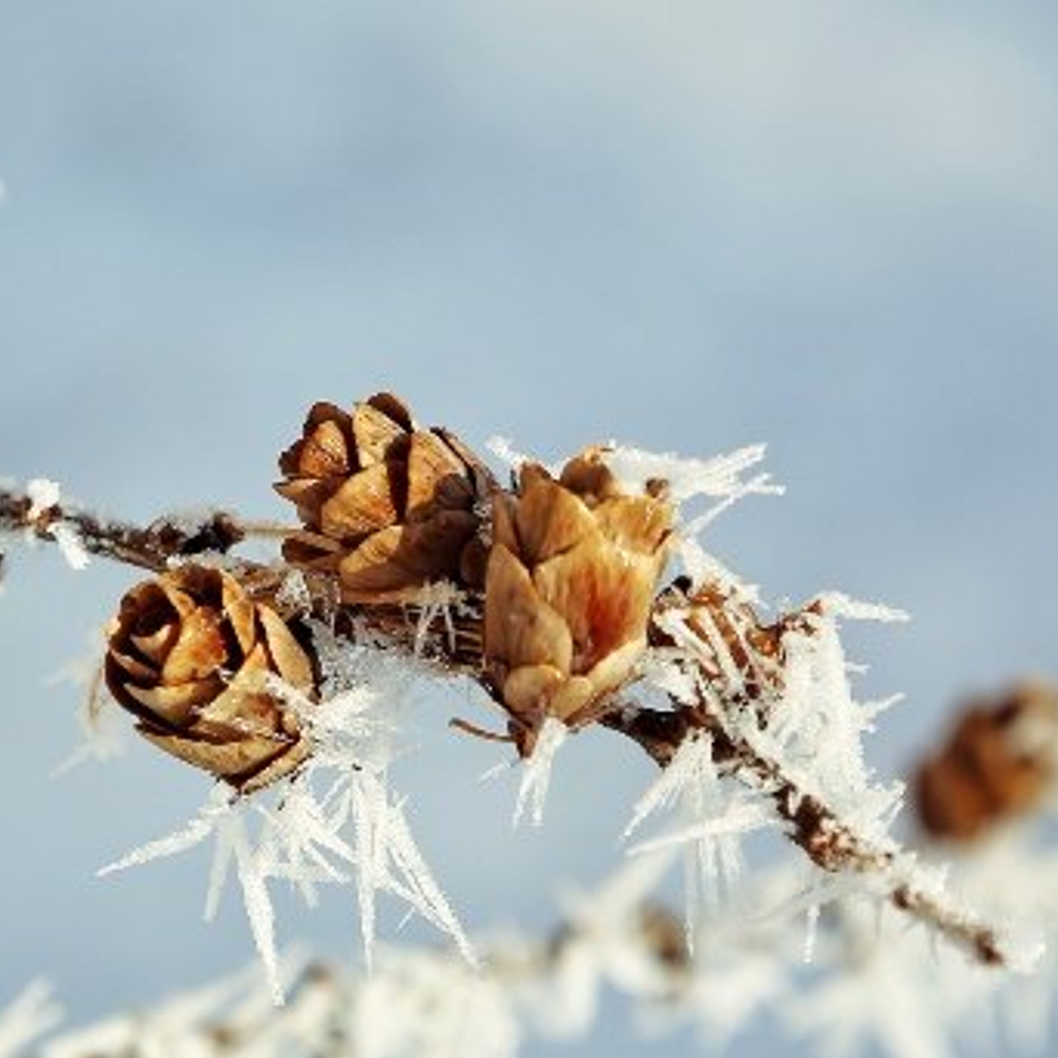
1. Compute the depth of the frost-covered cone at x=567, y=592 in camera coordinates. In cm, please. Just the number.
15.1
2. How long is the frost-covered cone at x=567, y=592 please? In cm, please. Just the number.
1.7
